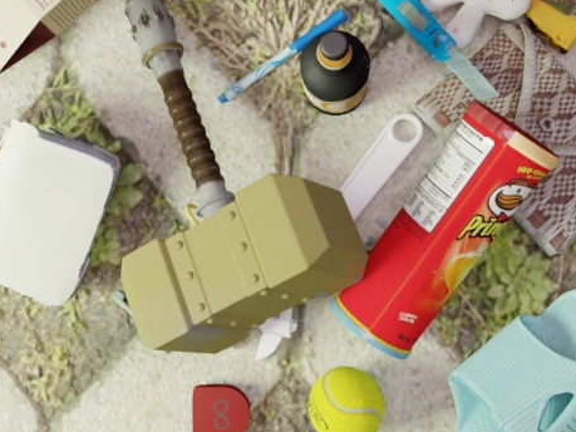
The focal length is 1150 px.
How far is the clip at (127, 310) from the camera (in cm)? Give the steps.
Edge pixels: (115, 290), (155, 350)
True size across the view ≈ 6.6 cm
Size in the image = √((155 − 115)² + (350 − 290)²) = 72 px
Depth = focal length × true size ÷ size in the image = 1150 × 6.6 ÷ 72 = 105.4 cm
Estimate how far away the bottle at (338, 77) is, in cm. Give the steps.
Edge pixels: (337, 28), (337, 115)
True size across the view ≈ 7.4 cm
Size in the image = 115 − 28 = 87 px
Depth = focal length × true size ÷ size in the image = 1150 × 7.4 ÷ 87 = 97.8 cm
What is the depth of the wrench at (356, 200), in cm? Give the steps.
Edge pixels: (415, 114), (255, 358)
True size across the view ≈ 26.4 cm
Size in the image = √((415 − 255)² + (358 − 114)²) = 292 px
Depth = focal length × true size ÷ size in the image = 1150 × 26.4 ÷ 292 = 104.0 cm
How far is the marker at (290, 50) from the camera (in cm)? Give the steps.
Edge pixels: (219, 102), (345, 12)
True size across the view ≈ 14.4 cm
Size in the image = √((345 − 219)² + (102 − 12)²) = 155 px
Depth = focal length × true size ÷ size in the image = 1150 × 14.4 ÷ 155 = 106.8 cm
